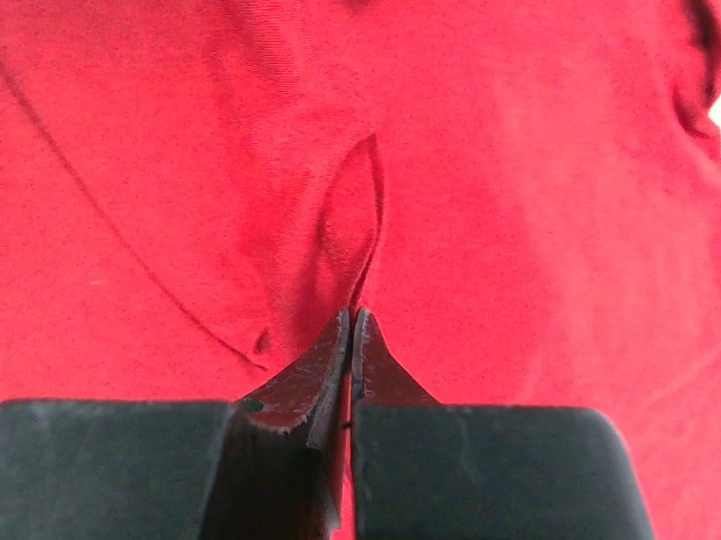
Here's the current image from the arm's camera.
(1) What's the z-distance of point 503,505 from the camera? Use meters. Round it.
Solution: 0.03
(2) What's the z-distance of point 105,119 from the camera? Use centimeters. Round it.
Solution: 16
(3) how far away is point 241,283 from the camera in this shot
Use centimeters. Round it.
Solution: 19
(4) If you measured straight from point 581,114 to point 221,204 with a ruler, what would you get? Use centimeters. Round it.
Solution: 17
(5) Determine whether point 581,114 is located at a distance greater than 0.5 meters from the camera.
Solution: No
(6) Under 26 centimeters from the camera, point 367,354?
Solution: Yes
